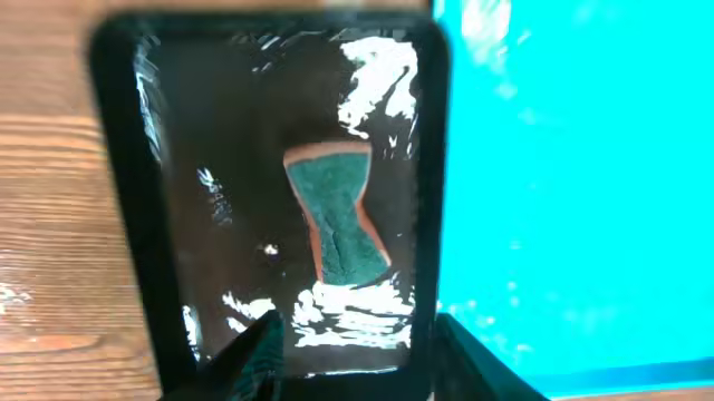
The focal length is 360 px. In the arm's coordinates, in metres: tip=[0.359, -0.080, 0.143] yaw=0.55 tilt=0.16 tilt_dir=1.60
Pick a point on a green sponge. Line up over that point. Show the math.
Green sponge: pixel (338, 217)
Where the gripper would land: (339, 188)
Gap right in the picture ≈ 0.000 m
Gap up in the picture ≈ -0.020 m
Picture right, in the arm's axes = (cos(yaw), sin(yaw)) = (cos(0.55), sin(0.55)) = (0.853, 0.523)
Picture up, in the arm's axes = (-sin(yaw), cos(yaw)) = (-0.523, 0.853)
Move = gap right × picture right + gap up × picture up = 0.000 × (0.853, 0.523) + (-0.020) × (-0.523, 0.853) = (0.010, -0.017) m
Target = tip + move = (0.359, -0.080) + (0.010, -0.017) = (0.369, -0.097) m
Length of the move = √(0.010² + (-0.017)²) = 0.01972 m
Lined up before the move (within 0.02 m)? 0.01972 < 0.02, so yes
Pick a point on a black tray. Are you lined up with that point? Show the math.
Black tray: pixel (147, 223)
Where the gripper would land: (339, 188)
Gap right in the picture ≈ -0.126 m
Gap up in the picture ≈ -0.027 m
Picture right, in the arm's axes = (cos(yaw), sin(yaw)) = (cos(0.55), sin(0.55)) = (0.853, 0.523)
Picture up, in the arm's axes = (-sin(yaw), cos(yaw)) = (-0.523, 0.853)
Move = gap right × picture right + gap up × picture up = -0.126 × (0.853, 0.523) + (-0.027) × (-0.523, 0.853) = (-0.093, -0.089) m
Target = tip + move = (0.359, -0.080) + (-0.093, -0.089) = (0.266, -0.169) m
Length of the move = √((-0.093)² + (-0.089)²) = 0.129 m
Lined up (within 0.02 m)? 0.129 ≥ 0.02, so no
